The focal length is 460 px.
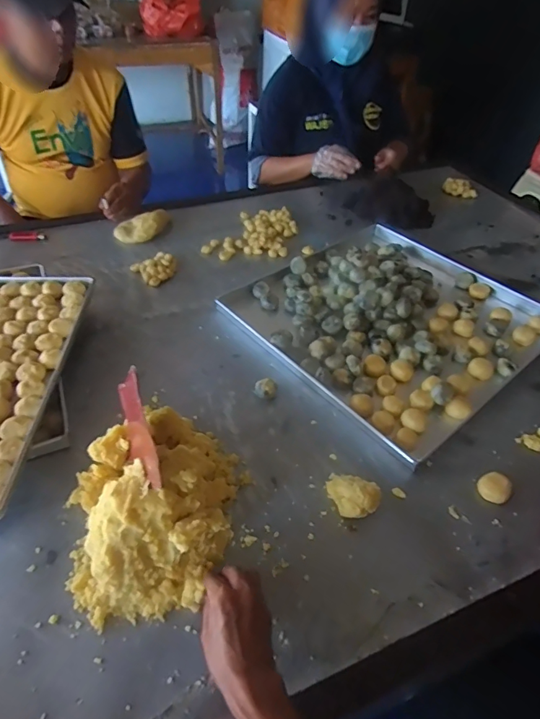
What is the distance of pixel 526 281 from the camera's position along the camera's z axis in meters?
1.057

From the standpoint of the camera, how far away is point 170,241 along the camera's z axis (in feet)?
3.580

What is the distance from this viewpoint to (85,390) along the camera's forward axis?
0.787 meters

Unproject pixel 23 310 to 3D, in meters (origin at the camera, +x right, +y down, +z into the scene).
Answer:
(-0.450, -0.090, 0.830)

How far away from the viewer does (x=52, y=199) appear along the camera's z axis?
128.9 centimetres

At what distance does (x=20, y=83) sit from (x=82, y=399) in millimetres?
855

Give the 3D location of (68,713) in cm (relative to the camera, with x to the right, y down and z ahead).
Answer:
(-20.5, 36.1, 46.4)

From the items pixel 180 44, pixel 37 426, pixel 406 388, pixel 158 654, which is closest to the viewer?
pixel 158 654

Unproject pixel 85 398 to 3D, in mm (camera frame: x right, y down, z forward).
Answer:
(-316, 66, 779)

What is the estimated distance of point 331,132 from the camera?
1376mm

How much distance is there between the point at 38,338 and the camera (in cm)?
78.0

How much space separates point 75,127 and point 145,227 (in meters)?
0.386

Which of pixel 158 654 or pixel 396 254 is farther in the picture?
pixel 396 254

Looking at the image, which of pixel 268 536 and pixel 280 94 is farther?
pixel 280 94

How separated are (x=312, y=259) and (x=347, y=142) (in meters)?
0.568

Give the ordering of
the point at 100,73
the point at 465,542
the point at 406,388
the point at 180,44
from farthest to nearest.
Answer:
the point at 180,44 > the point at 100,73 > the point at 406,388 > the point at 465,542

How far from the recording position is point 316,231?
1210 mm

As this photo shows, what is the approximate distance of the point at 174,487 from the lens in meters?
0.542

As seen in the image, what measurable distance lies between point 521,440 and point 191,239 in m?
0.817

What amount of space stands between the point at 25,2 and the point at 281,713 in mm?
1277

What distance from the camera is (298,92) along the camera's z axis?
133.5cm

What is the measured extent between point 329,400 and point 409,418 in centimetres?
13.2

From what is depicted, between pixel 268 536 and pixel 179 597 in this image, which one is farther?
pixel 268 536
